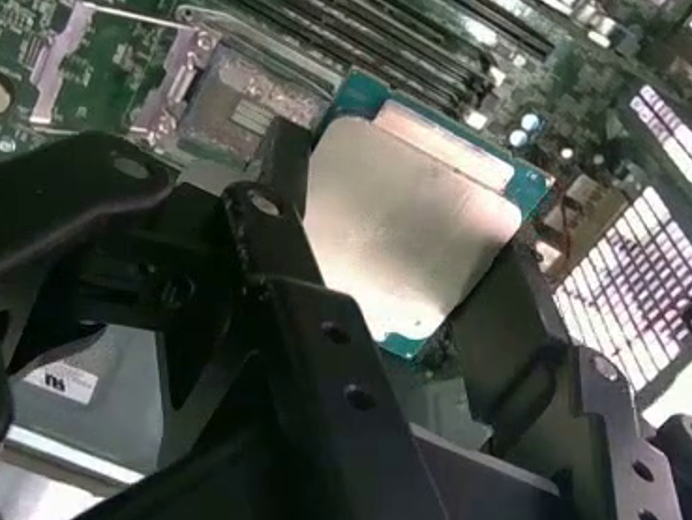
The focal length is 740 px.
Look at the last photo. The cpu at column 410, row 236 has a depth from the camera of 14.4 cm.
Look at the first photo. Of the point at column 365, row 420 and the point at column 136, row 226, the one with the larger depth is the point at column 136, row 226.
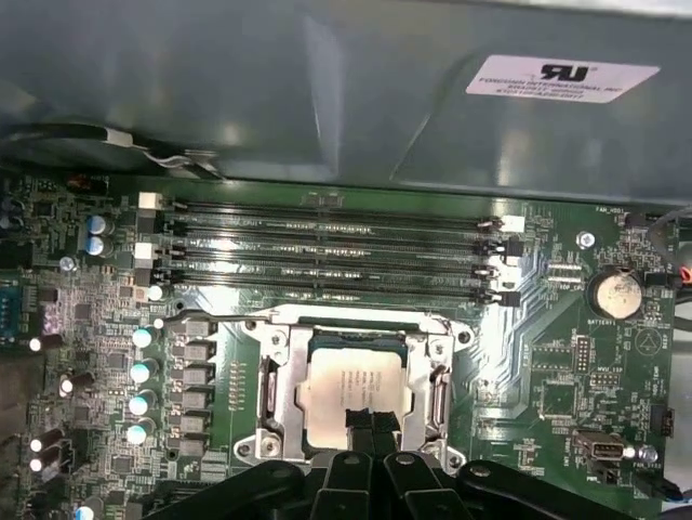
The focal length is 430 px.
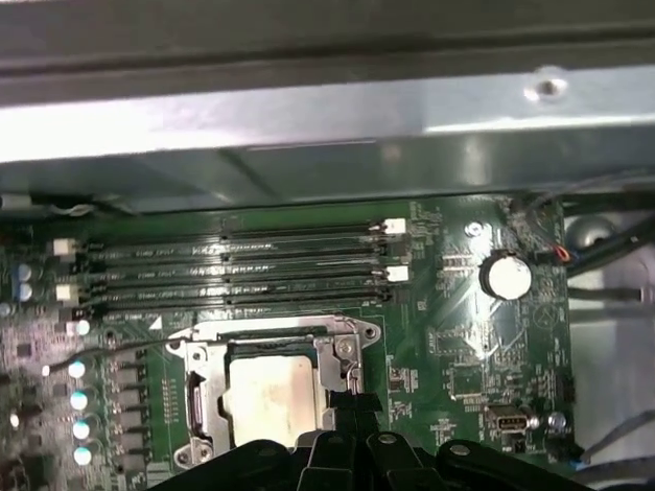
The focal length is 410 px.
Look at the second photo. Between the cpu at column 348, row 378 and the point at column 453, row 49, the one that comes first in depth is the point at column 453, row 49.
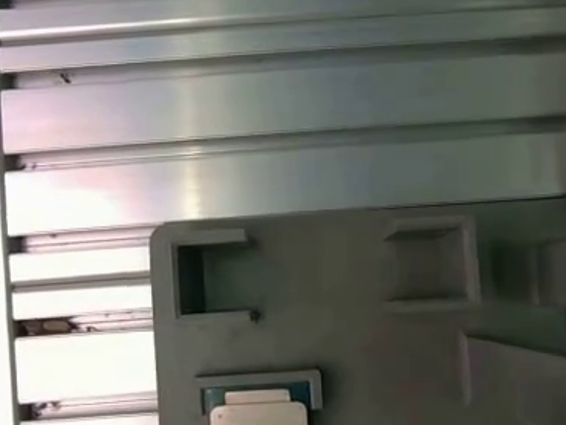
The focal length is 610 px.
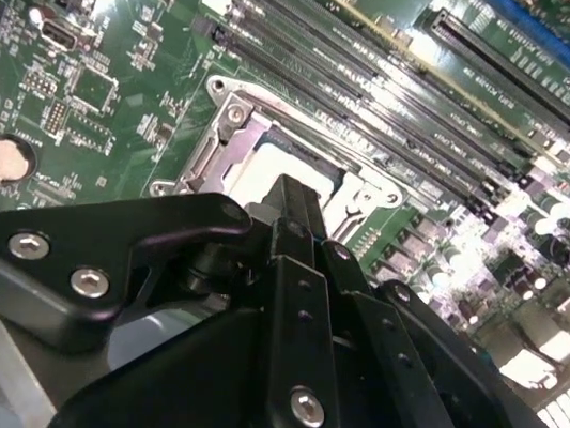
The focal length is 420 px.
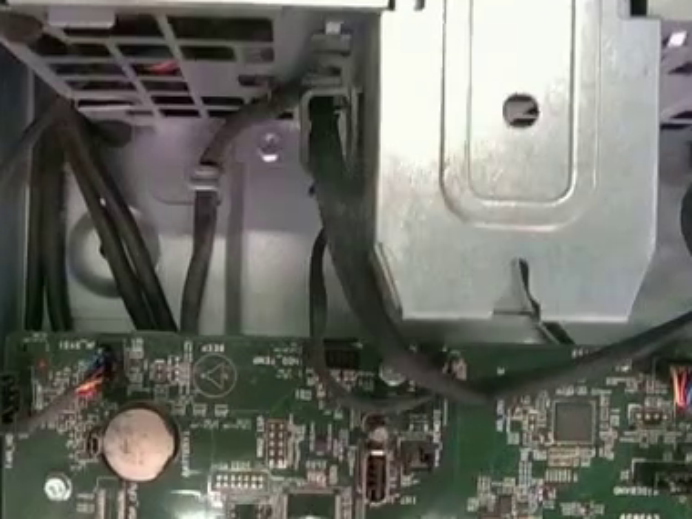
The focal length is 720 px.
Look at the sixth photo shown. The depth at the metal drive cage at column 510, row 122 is 12.8 cm.
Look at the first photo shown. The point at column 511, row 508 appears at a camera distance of 8.6 cm.
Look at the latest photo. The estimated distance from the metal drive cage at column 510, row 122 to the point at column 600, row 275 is 3.1 cm.
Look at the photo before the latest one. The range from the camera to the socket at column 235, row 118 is 18.3 cm.
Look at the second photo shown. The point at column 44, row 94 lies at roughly 11.6 cm from the camera.
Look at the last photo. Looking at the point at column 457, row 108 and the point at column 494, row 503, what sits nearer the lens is the point at column 457, row 108.
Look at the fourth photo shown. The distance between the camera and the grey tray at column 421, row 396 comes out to 27.3 cm.
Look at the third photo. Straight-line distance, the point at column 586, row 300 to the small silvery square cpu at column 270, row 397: 17.0 cm.
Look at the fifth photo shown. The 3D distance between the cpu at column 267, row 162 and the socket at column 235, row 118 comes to 2.4 cm.
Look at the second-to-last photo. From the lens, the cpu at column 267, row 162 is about 19.0 cm away.
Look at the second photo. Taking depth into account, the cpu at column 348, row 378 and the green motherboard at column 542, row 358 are 8.9 cm apart.
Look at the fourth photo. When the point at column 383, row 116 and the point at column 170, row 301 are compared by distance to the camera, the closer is the point at column 170, row 301.
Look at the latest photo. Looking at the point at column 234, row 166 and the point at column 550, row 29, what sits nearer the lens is the point at column 550, row 29.
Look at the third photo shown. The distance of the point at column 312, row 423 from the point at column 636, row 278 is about 18.4 cm.
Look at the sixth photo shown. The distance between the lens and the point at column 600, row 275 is 12.8 cm.
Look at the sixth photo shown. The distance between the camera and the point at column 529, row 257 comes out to 12.7 cm.
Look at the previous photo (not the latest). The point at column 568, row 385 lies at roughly 21.0 cm from the camera.
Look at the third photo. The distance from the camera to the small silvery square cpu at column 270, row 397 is 19.3 cm.
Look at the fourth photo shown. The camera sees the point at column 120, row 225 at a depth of 29.0 cm.
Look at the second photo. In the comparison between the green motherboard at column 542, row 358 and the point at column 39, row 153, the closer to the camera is the point at column 39, row 153.
